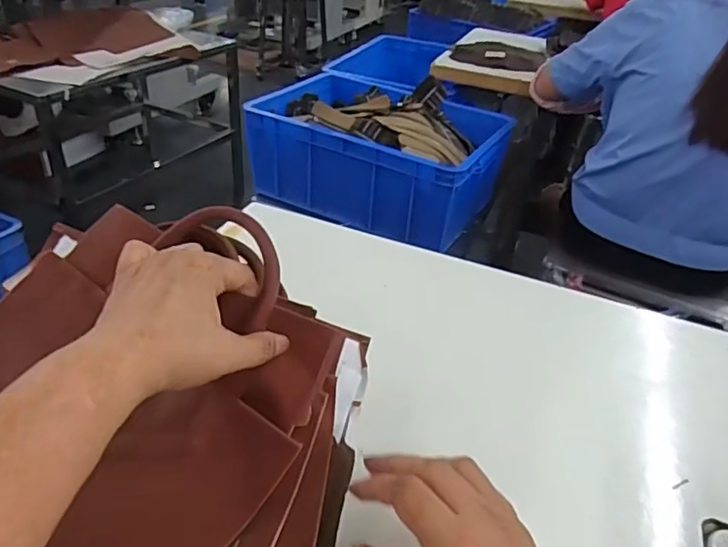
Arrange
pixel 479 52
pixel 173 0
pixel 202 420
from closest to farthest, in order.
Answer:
pixel 202 420 < pixel 479 52 < pixel 173 0

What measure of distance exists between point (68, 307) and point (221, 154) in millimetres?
1873

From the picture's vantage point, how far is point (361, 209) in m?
1.17

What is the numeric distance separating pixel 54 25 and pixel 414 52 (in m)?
1.08

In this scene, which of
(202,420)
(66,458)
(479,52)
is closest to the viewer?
(66,458)

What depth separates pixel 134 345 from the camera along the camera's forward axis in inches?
11.50

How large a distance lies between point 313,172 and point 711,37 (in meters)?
0.74

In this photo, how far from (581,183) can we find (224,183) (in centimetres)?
149.8

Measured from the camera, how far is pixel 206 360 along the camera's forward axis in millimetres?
315

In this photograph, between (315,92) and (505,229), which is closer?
(315,92)

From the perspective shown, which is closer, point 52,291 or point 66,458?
point 66,458

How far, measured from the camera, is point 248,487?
14.16 inches

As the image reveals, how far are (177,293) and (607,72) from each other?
3.131ft

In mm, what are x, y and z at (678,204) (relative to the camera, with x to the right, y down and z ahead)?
(566, -125, 1015)

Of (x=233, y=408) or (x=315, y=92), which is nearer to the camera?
(x=233, y=408)

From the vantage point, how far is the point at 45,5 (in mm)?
2235

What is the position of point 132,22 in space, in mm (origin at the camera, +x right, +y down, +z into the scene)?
(-719, -776, 1747)

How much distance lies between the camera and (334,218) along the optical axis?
1221 mm

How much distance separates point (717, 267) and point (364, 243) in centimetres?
83.2

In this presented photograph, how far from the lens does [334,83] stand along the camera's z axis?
1389mm

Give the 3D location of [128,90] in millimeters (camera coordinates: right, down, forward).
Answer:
(-999, -775, 2387)

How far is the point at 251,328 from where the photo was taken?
38.5 cm

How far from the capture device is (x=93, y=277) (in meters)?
0.43
